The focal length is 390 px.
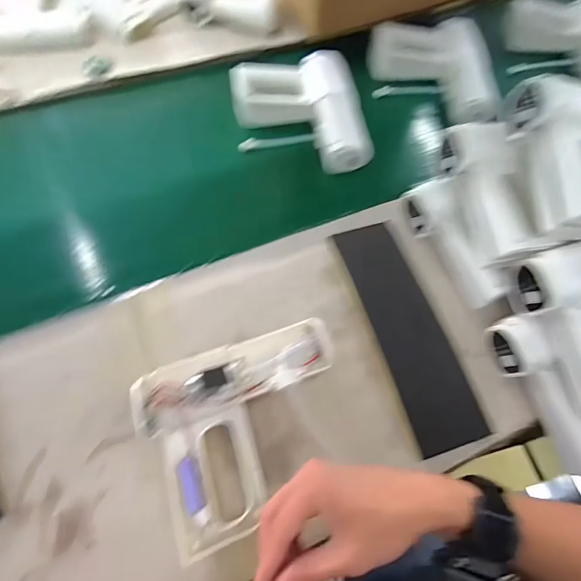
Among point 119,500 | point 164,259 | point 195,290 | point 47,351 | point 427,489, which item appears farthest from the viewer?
point 164,259

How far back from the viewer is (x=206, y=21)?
740mm

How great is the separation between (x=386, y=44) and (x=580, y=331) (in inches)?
22.88

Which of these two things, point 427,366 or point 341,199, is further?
point 341,199

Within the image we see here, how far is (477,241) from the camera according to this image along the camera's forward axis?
46.9 centimetres

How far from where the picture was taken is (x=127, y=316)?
0.47 m

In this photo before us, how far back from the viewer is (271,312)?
20.00 inches

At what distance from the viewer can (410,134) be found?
0.72 m

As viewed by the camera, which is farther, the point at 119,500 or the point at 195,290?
the point at 195,290

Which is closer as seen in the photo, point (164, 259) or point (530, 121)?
point (530, 121)

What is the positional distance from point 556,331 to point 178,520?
0.43 m

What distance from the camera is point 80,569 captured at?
0.37 metres

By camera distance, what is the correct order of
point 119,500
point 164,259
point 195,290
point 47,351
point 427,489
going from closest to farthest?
point 427,489 < point 119,500 < point 47,351 < point 195,290 < point 164,259

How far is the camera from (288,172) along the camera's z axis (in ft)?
2.48

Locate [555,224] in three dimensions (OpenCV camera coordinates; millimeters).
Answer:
(279, -70, 412)

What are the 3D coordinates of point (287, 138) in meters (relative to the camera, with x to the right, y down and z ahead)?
(-0.005, -0.250, 0.647)

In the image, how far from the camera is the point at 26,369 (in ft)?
1.41

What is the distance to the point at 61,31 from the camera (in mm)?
692

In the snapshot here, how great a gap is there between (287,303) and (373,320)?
0.442 ft

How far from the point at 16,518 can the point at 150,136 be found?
0.59 meters

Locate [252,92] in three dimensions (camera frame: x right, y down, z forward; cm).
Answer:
(-6.2, -31.8, 63.4)

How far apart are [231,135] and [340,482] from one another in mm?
630

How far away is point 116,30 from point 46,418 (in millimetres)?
666
